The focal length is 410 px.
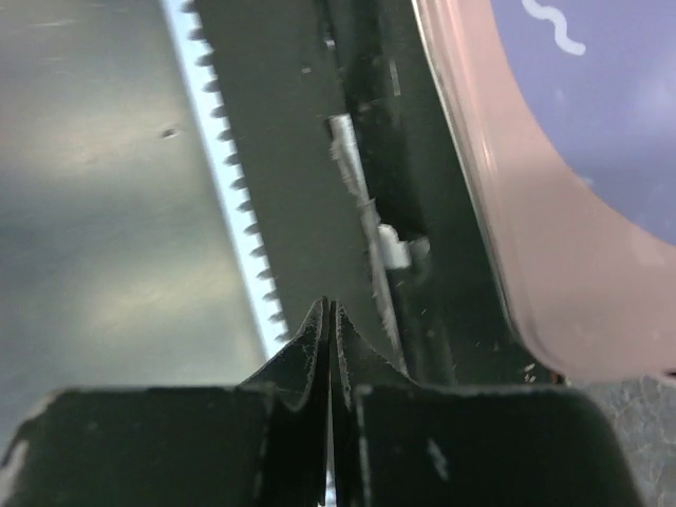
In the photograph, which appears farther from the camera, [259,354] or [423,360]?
[259,354]

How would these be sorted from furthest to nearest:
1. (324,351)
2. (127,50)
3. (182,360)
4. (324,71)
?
1. (182,360)
2. (127,50)
3. (324,71)
4. (324,351)

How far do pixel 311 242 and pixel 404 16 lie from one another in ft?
0.316

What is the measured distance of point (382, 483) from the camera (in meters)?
0.030

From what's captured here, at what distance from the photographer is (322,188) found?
0.579 feet

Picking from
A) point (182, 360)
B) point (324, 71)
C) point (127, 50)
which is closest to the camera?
point (324, 71)

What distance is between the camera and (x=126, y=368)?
0.776 feet

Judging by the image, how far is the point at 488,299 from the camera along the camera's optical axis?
0.563 ft

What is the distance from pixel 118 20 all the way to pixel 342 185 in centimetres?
12.6

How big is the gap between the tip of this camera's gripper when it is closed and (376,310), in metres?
0.041

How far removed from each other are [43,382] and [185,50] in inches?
8.37

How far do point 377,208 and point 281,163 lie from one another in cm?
4.6

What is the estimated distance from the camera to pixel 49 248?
226mm

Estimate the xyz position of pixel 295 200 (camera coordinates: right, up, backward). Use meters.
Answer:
(-0.018, 0.024, -0.181)

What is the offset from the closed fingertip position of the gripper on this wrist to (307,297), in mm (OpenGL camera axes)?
(-11, 1, -43)

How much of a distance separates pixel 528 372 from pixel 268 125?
153 mm

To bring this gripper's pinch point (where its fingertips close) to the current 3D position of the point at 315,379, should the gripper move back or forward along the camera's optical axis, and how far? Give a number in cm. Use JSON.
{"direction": "back", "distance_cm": 6.7}

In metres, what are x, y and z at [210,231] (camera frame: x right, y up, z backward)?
(-0.060, 0.011, -0.198)

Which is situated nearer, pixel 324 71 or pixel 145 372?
pixel 324 71

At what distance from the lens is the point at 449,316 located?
178mm

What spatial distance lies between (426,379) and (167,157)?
0.521 ft

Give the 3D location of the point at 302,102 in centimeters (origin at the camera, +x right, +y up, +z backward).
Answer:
(-1.4, 6.2, -16.9)

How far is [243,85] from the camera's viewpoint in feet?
0.571

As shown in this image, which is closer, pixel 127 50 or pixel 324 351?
pixel 324 351

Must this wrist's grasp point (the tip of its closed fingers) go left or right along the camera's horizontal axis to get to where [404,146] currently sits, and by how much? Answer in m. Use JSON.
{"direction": "right", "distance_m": 0.029}

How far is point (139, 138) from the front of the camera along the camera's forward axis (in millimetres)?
196

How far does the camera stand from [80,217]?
21.7cm
